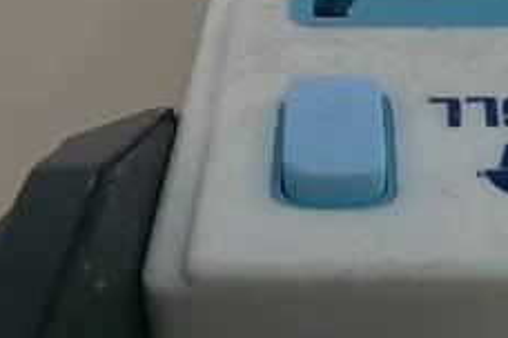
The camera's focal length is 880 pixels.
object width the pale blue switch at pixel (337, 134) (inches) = 0.4
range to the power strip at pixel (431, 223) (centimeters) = 8.3
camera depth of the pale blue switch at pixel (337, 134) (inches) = 3.5
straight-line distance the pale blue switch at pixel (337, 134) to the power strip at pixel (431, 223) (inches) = 0.5
